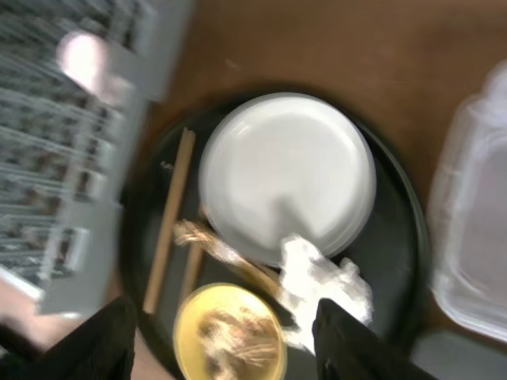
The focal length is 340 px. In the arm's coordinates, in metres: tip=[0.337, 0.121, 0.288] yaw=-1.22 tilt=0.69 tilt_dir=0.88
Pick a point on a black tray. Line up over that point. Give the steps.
Black tray: at (388, 251)
Spot straight below the gripper: (327, 263)
Offset right in the image: about 0.056 m
Offset up in the image: about 0.011 m
Image right, in the arm's axes = (cos(yaw), sin(yaw)) = (cos(-1.22), sin(-1.22)) = (0.344, -0.939)
Image up, in the arm's axes = (-sin(yaw), cos(yaw)) = (0.939, 0.344)
Move = offset right * image right + offset up * image up = 0.056 * (0.344, -0.939) + 0.011 * (0.939, 0.344) = (0.030, -0.049) m
Goal = tip + move = (0.337, 0.121) + (0.030, -0.049) = (0.367, 0.072) m
Distance to move = sqrt(0.030^2 + (-0.049)^2) = 0.057 m
Already lined up (within 0.02 m)? 0.057 >= 0.02, so no
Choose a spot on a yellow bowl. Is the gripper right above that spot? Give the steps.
Yellow bowl: at (219, 296)
Spot straight below the gripper: (327, 263)
Offset right in the image: about -0.117 m
Offset up in the image: about -0.038 m
Image right, in the arm's axes = (cos(yaw), sin(yaw)) = (cos(-1.22), sin(-1.22)) = (0.344, -0.939)
Image up, in the arm's axes = (-sin(yaw), cos(yaw)) = (0.939, 0.344)
Move = offset right * image right + offset up * image up = -0.117 * (0.344, -0.939) + (-0.038) * (0.939, 0.344) = (-0.076, 0.097) m
Goal = tip + move = (0.337, 0.121) + (-0.076, 0.097) = (0.261, 0.218) m
Distance to move = sqrt((-0.076)^2 + 0.097^2) = 0.123 m
Lined up (within 0.02 m)? 0.123 >= 0.02, so no
